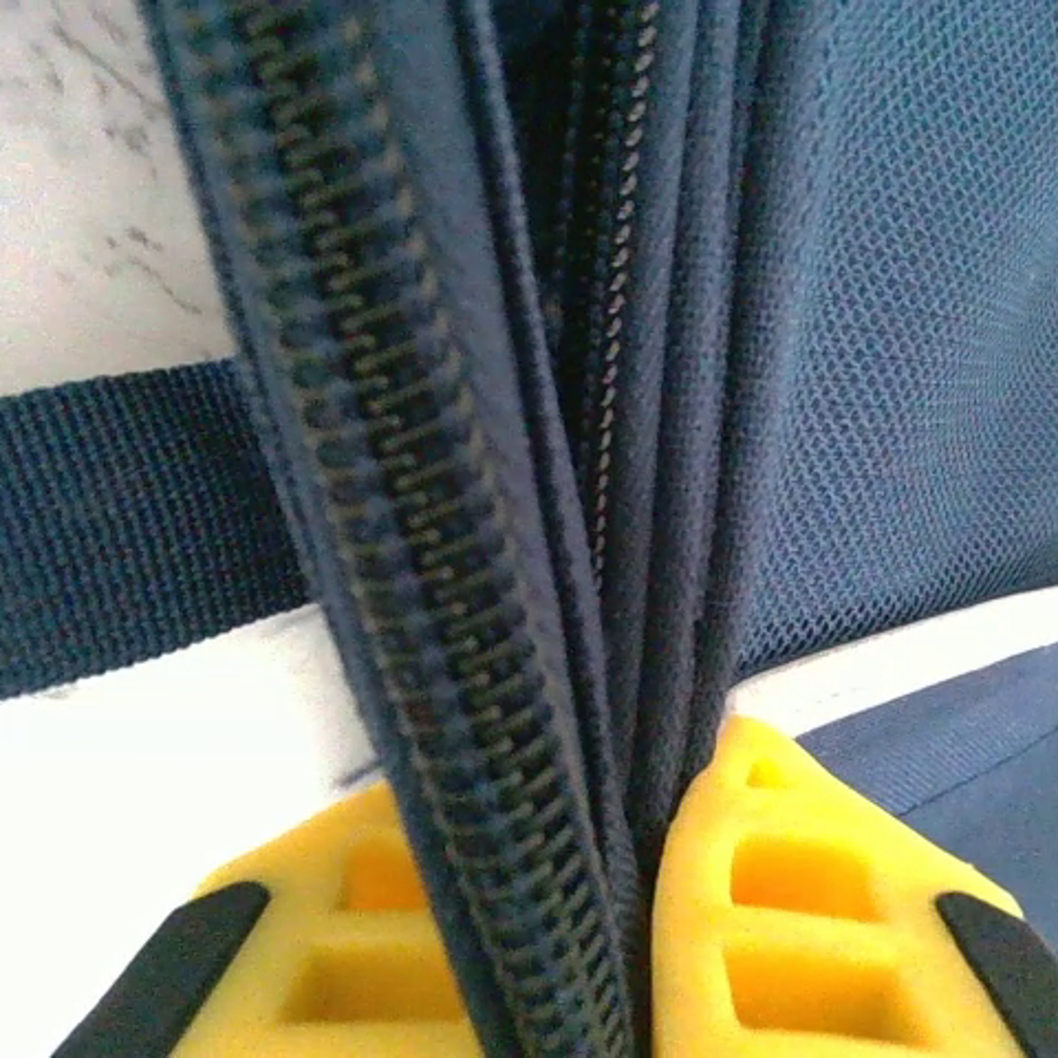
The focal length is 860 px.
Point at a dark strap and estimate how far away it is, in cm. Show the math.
Pixel: (65, 552)
Edge pixels: (28, 393), (101, 670)
Apparent size = sqrt((101 - 28)^2 + (670 - 393)^2) = 286 px
True size: about 3.1 cm
Depth = focal length * true size / apparent size = 860 * 3.1 / 286 = 9.3 cm
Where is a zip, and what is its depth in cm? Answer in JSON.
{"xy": [419, 552], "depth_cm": 5.1}
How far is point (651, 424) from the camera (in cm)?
7.3
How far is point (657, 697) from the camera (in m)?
0.076
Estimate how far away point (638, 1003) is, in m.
0.067
